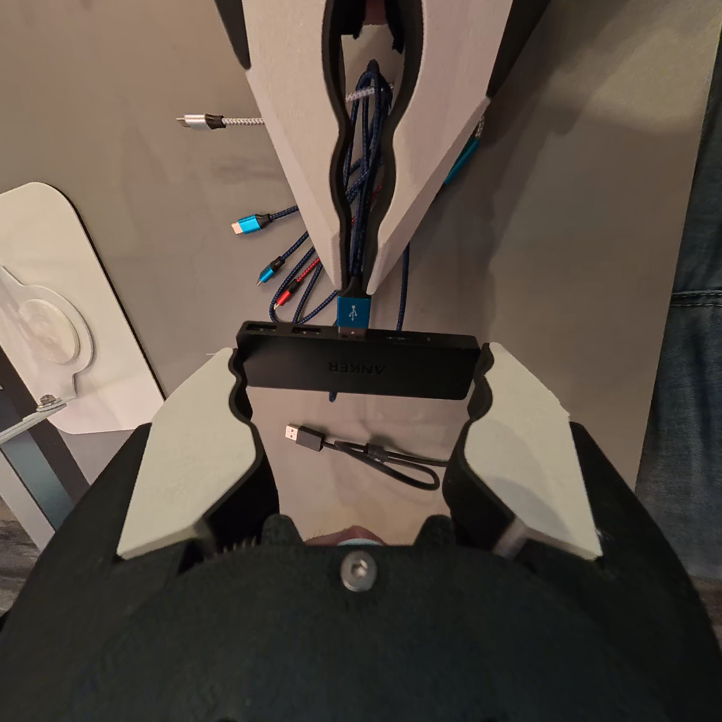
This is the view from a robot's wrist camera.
Operator: Along the viewing direction, how far away is the grey table located at (547, 234)?
Options: 0.064 meters | 0.091 meters | 0.188 meters | 0.131 meters
Robot: 0.188 meters
Operator: Estimate depth: the black usb hub located at (410, 371).
Options: 0.229 meters | 0.079 meters | 0.134 meters
Robot: 0.134 meters
Operator: Is it the case that the spot at (251, 133) lies farther from the camera than the spot at (604, 499)?
Options: Yes | No
Robot: Yes
Operator: Given the spot at (439, 464) and the spot at (434, 25), return the one closer to the camera.
Options: the spot at (434, 25) | the spot at (439, 464)
Robot: the spot at (434, 25)
